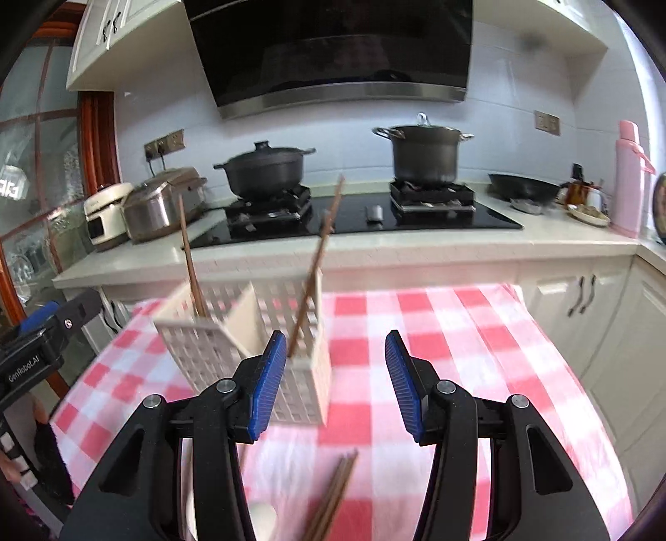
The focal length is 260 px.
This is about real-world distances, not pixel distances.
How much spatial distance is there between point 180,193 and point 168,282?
0.391 m

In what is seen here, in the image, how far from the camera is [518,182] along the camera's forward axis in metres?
0.691

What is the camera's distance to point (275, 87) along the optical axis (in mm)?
685

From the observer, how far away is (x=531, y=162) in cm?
82.2

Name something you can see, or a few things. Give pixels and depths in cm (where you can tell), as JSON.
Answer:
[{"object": "wok", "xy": [525, 187], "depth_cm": 67.1}, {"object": "pink flask", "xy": [629, 175]}]

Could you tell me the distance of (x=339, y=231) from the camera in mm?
506

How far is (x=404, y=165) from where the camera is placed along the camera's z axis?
2.017 feet

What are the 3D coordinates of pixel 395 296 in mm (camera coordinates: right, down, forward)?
(111, 38, 458)

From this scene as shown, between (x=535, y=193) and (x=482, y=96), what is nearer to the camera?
(x=535, y=193)

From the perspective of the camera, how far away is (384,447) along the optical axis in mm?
209

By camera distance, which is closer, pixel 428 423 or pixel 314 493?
pixel 428 423

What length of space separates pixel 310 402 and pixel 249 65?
3.053 ft

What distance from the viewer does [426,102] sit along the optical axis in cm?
78.0

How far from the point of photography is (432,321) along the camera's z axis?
37.9 centimetres

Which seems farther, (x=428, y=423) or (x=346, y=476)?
(x=346, y=476)

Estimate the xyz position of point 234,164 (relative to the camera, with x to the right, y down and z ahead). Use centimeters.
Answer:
(-26.2, -29.1, 59.6)

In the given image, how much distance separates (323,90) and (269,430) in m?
0.924

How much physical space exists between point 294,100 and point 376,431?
3.078 ft
